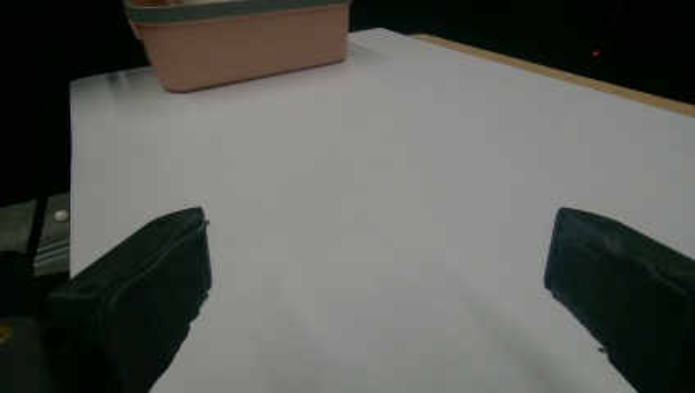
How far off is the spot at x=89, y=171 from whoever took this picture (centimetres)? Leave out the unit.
28.1
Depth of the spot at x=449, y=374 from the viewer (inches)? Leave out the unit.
5.6
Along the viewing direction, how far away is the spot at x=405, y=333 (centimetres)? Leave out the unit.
15.6
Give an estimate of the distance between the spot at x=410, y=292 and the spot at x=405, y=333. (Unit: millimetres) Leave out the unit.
23
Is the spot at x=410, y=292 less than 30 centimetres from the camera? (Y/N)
Y
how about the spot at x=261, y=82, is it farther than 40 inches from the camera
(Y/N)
N
